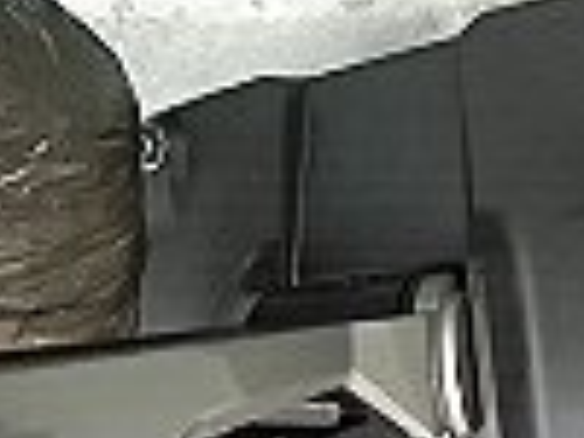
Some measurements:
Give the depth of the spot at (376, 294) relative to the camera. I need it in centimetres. ~34.8 cm
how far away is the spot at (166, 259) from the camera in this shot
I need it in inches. ~22.0 in
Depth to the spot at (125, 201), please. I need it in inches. ~14.7 in
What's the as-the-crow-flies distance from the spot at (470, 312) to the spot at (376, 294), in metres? ~0.072 m
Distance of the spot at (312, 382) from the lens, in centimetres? ~23.7 cm
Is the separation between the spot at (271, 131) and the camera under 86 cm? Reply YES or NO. YES
